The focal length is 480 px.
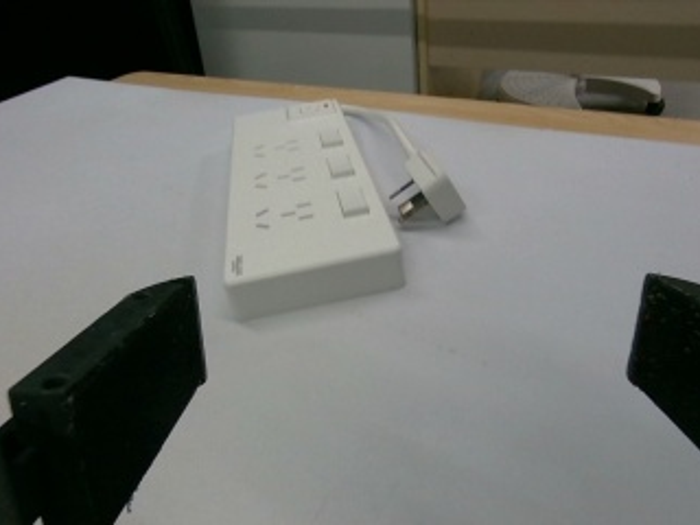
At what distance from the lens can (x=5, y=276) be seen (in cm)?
29.1

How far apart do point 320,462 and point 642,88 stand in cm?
204.6

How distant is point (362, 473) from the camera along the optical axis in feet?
0.54

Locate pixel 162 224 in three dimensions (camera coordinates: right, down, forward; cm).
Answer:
(-12.2, -2.5, 31.6)

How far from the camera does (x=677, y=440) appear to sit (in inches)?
6.23

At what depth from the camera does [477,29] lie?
1.35m

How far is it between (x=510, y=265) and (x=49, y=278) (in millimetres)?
260

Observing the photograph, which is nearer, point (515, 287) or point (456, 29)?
point (515, 287)

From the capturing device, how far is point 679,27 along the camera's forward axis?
3.667 ft

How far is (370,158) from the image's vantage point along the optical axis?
35.5cm

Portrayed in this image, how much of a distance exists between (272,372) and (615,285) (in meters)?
0.17

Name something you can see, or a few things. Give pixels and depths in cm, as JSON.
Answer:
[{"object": "strip", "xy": [307, 215], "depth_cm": 25.6}, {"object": "plug", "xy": [434, 191], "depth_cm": 25.7}]

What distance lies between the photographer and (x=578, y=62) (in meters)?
1.27

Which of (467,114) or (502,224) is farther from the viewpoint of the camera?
(467,114)

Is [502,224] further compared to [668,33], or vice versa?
[668,33]

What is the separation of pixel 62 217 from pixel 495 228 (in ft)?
0.96

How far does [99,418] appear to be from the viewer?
0.07 meters

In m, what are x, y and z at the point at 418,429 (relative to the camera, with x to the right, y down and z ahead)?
(0.026, 0.062, 0.176)
